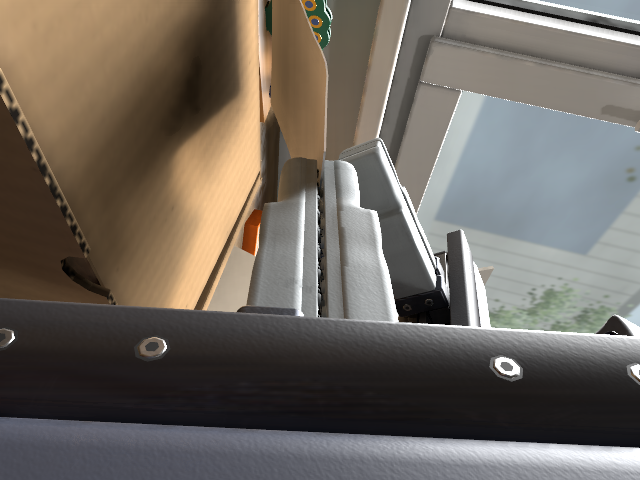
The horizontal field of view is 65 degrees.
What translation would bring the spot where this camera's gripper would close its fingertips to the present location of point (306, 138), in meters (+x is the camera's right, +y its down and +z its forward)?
(-0.004, -0.023, 0.035)

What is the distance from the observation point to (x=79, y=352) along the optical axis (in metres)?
0.07

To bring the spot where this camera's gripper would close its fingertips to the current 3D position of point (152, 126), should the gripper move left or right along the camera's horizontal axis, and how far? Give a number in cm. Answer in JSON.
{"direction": "left", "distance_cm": 5.4}

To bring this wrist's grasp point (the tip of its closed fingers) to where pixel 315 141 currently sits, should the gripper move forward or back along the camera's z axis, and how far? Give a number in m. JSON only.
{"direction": "forward", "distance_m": 0.021}

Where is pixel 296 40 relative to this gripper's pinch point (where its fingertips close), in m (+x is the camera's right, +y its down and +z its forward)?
(-0.008, -0.057, 0.026)

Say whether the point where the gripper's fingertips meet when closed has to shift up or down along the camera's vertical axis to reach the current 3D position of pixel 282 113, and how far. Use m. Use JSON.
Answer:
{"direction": "up", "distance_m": 0.042}

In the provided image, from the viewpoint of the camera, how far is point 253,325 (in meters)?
0.08

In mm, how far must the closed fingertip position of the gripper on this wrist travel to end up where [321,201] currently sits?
22

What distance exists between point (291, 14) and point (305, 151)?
0.05 metres

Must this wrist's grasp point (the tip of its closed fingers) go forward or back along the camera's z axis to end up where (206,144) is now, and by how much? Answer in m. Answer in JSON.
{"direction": "forward", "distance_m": 0.055}

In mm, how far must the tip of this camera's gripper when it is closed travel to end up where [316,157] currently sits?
25

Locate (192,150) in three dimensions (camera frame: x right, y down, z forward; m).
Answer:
(-0.051, -0.036, 0.204)

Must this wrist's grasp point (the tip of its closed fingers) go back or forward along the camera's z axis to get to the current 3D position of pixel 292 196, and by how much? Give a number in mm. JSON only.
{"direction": "back", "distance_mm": 27}

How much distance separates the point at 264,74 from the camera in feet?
1.59

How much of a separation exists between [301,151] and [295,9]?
2.14 inches

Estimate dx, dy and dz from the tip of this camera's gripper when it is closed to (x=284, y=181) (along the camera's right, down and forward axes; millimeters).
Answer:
(-9, 0, -20)

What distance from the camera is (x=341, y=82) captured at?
66.9 centimetres

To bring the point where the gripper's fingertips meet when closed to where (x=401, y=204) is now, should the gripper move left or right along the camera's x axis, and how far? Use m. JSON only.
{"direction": "right", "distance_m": 0.037}

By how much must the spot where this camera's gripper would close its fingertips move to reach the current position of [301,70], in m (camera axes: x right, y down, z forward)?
(-0.006, -0.046, 0.026)

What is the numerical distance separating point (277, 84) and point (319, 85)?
0.246 ft
